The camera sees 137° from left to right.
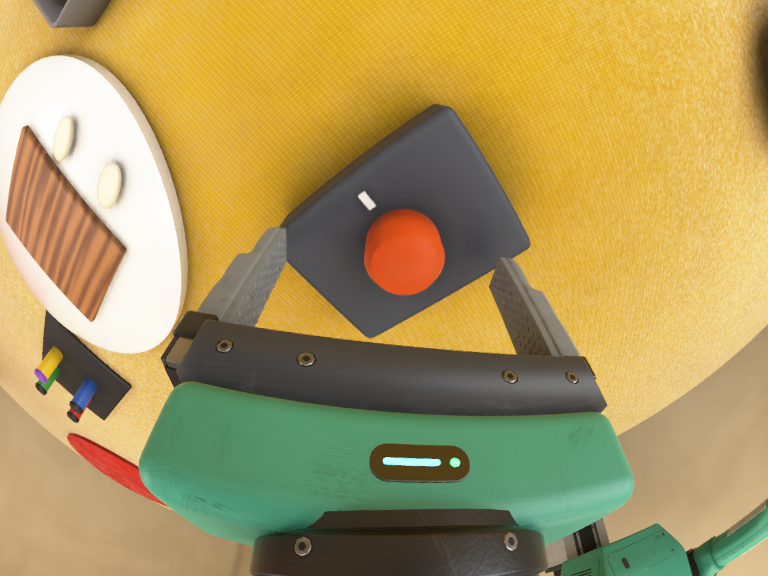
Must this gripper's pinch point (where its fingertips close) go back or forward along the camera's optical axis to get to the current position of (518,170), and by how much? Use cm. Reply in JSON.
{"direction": "forward", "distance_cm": 3.3}

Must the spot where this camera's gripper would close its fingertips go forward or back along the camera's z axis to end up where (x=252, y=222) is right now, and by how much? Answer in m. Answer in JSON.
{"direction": "forward", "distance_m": 0.057}

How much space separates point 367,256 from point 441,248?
3.8cm

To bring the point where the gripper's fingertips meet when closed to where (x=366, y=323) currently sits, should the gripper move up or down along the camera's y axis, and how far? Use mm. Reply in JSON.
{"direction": "down", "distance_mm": 39}

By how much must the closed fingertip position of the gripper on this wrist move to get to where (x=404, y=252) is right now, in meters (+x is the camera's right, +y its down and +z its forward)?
(0.005, -0.001, -0.012)

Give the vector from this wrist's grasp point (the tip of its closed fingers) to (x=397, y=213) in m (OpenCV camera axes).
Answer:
(0.002, -0.024, 0.001)

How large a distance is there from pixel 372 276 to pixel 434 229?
41mm

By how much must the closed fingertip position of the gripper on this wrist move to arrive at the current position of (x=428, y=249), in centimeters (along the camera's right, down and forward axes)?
(1.7, -0.3, -1.1)

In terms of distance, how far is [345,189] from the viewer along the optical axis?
0.163m

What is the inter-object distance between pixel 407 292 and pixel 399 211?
0.141ft

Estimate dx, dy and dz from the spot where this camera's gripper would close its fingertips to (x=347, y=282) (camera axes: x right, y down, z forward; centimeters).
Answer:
(-2.7, 1.2, 3.3)

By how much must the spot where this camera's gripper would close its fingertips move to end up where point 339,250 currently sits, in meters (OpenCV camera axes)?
(-0.031, -0.006, 0.020)

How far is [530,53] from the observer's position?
0.491 ft

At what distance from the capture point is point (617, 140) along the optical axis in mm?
176

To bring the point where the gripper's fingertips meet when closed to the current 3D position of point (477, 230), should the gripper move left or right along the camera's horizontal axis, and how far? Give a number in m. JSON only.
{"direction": "right", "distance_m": 0.048}

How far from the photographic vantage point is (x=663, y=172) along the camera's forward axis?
184mm

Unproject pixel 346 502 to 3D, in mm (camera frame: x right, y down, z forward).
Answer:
(-6, 36, 45)

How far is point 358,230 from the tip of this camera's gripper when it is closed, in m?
0.028

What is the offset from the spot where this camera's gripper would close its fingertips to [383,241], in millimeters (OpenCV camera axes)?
(-5, -7, -11)

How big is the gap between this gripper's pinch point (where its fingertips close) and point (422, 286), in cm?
2.1
